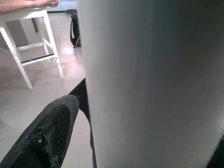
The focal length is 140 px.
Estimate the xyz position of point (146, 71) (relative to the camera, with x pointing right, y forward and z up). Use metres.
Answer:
(0.016, 0.066, 0.005)

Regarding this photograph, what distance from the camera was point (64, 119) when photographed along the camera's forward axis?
7.3cm

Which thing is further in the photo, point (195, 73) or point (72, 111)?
point (72, 111)

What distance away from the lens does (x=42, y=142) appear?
0.193 ft

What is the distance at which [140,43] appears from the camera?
2.40 inches

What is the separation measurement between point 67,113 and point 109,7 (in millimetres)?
57

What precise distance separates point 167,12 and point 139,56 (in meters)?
0.020

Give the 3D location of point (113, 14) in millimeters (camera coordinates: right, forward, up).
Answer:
(1, 64, 31)

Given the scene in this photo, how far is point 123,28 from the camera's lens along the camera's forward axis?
6.1 centimetres

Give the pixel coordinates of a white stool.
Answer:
(33, 41)

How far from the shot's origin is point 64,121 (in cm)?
7.2

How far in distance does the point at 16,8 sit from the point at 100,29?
1074mm

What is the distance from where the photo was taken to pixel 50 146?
62 millimetres

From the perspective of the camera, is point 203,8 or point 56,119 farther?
point 56,119

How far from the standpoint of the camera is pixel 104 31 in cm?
6.7

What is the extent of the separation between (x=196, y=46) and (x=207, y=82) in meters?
0.015

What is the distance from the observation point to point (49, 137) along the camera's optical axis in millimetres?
62
